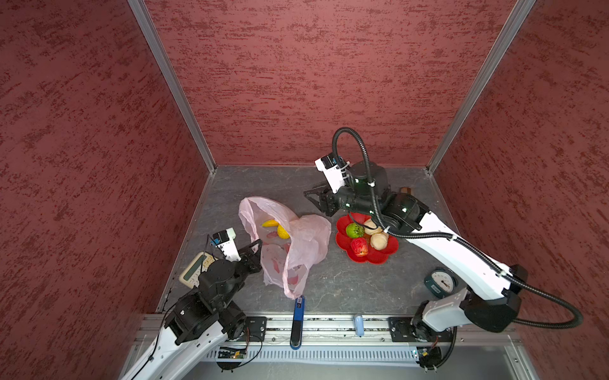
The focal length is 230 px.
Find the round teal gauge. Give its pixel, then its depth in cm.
(439, 285), 80.2 cm
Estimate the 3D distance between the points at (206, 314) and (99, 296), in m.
0.352
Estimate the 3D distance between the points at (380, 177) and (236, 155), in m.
0.952
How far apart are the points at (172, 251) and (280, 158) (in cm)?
65.3
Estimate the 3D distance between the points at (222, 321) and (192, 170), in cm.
70.7
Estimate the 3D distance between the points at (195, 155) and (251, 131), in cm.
30.0
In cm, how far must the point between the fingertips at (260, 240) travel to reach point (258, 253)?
4.7
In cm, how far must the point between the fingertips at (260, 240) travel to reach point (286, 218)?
11.0
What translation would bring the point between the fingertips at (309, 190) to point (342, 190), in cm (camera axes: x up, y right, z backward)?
0.0, 8.2, 8.7
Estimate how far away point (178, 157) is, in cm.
97.0
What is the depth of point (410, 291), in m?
0.841
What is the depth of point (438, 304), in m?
0.602
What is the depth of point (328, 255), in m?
0.903
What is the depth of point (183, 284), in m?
0.843
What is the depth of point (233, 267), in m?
0.517
